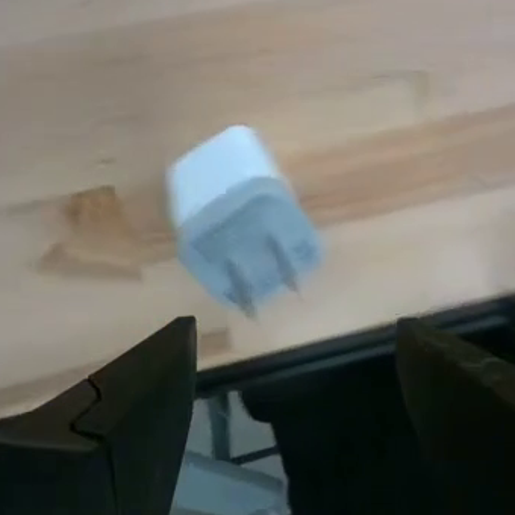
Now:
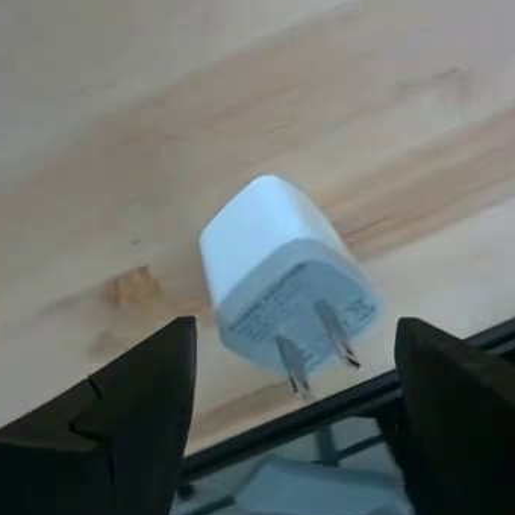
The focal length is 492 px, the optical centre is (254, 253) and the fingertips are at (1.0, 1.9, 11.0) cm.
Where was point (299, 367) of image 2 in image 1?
[246, 292]
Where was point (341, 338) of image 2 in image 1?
[283, 274]
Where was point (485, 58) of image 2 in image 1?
[446, 63]
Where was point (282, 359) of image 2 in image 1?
[231, 282]
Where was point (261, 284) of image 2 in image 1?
[224, 209]
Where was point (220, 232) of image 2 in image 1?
[191, 164]
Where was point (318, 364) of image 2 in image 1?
[264, 294]
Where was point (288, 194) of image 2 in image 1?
[257, 142]
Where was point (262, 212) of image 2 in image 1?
[232, 152]
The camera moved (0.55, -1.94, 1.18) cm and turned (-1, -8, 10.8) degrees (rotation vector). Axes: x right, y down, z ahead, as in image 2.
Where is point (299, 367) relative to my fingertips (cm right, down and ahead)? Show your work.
Match in image 1: (246, 292)
Lens distortion: small
With the camera's turn undone = (246, 292) rotated by (1, 8, -10.8) degrees = (321, 278)
Parallax in y = 278 - 367 = -89 px
Pixels from centre = 278 - 253 = 25 px
Depth = (focal length × move down - pixels from centre × move ahead) / parallax = (492 × (-1.94) - 25 × 1.18) / (-89) = (-954.48 - 29.5) / (-89) = -983.98 / (-89) = 11.1 cm
Right of the camera = (x - centre x) × depth / focal length = (299 - 254) × 11.1 / 492 = 1.0 cm
Down from the camera = (y - centre y) × depth / focal length = (367 - 253) × 11.1 / 492 = 2.6 cm
Offset = (right, down, depth) - fingertips = (1.0, 2.6, 11.1) - (1.0, 1.9, 11.0) = (0.0, 0.7, 0.1) cm
Is that point where the fingertips would close? yes
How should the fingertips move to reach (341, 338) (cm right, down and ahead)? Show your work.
Match in image 1: (283, 274)
Lens distortion: small
With the camera's turn undone = (283, 274) rotated by (1, 8, -10.8) degrees = (355, 253)
Parallax in y = 253 - 338 = -85 px
Pixels from centre = 253 - 253 = 0 px
Depth = (focal length × move down - pixels from centre × move ahead) / parallax = (492 × (-1.94) - 0 × 1.18) / (-85) = (-954.48 - 0) / (-85) = -954.48 / (-85) = 11.2 cm
Right of the camera = (x - centre x) × depth / focal length = (341 - 254) × 11.2 / 492 = 2.0 cm
Down from the camera = (y - centre y) × depth / focal length = (338 - 253) × 11.2 / 492 = 1.9 cm
Offset = (right, down, depth) - fingertips = (2.0, 1.9, 11.2) - (1.0, 1.9, 11.0) = (1.0, 0.0, 0.2) cm
Is that point where the fingertips would close? yes
